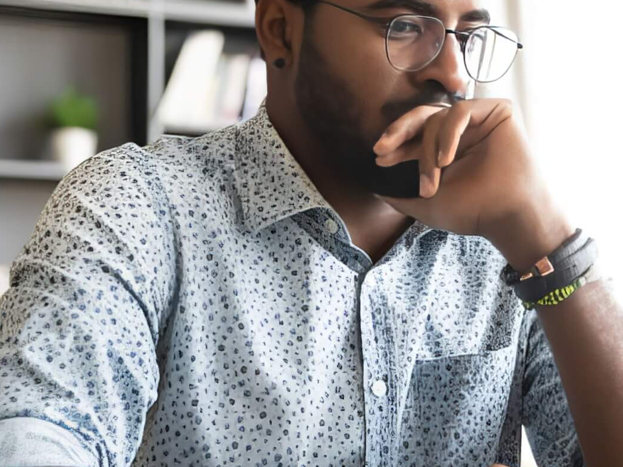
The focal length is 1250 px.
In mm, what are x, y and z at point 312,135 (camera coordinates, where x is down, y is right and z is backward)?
(-114, 1, -1456)

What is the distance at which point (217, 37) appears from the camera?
353 centimetres

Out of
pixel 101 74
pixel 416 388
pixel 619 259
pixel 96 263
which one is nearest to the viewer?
pixel 96 263

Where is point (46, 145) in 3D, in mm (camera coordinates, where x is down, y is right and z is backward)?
(-243, -730, -3528)

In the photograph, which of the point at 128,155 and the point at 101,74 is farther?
the point at 101,74

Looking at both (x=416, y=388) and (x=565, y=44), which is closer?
(x=416, y=388)

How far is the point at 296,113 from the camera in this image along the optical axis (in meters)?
1.48

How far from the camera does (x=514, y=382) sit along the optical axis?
1.47 metres

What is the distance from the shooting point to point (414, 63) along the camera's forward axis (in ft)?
4.54

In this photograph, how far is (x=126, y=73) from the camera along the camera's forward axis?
3.65 metres

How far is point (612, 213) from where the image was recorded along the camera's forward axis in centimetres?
311

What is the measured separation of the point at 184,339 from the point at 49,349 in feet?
0.76

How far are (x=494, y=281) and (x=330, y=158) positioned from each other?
0.24 meters

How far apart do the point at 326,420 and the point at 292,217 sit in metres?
0.23

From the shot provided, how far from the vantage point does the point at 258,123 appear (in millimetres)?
1446

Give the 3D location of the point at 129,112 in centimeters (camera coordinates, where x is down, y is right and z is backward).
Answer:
(-35, -52, -362)

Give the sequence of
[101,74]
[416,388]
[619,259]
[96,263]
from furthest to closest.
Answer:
[101,74] > [619,259] > [416,388] > [96,263]

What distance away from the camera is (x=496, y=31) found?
1.43 m

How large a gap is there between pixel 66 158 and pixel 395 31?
2.15 m

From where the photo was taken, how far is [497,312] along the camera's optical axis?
145cm

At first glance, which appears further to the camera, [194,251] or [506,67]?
[506,67]

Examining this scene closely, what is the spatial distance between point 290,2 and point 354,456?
1.84 feet

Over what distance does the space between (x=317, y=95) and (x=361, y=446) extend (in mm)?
410
